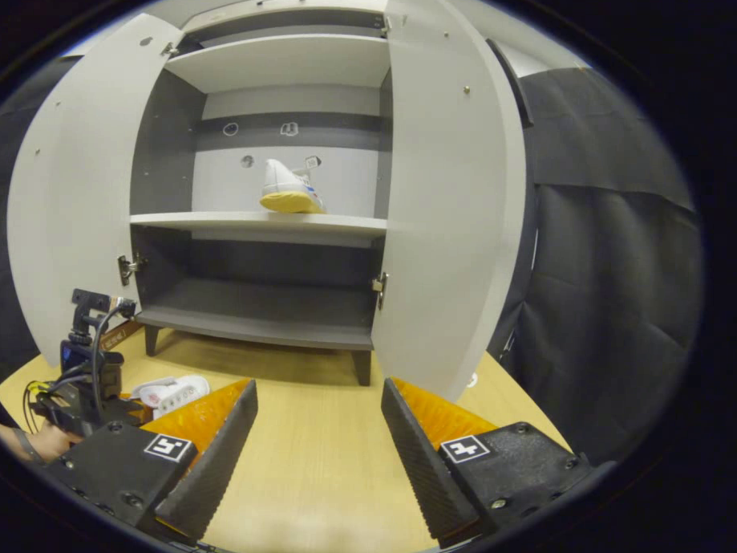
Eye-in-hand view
> What's the z-distance of point column 341, row 301 from the camera? Report lengths in cm.
61.1 cm
> If you stretched a string from point column 178, row 311 straight to point column 344, row 274, how long would it be? Report lengths in cm.
42.4 cm
> Depth reading at point column 377, row 485? Report lengths in cm.
25.7 cm
> Point column 394, row 402 and point column 344, row 274: which one is nearer to the camera?
point column 394, row 402
> Tell me whether point column 178, row 311 is closer to the camera than point column 216, row 273.
yes
